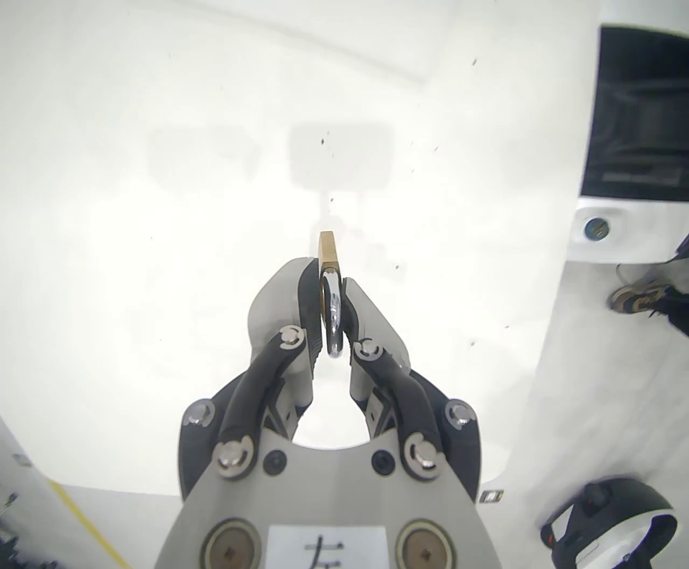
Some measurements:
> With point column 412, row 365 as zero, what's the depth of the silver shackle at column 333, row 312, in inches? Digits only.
-5.4
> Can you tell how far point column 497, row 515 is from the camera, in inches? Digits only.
56.4
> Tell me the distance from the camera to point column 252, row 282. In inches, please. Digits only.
8.0
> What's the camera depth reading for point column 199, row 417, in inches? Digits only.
2.7
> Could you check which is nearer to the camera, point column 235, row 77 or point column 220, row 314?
point column 235, row 77
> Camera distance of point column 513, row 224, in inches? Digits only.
7.5
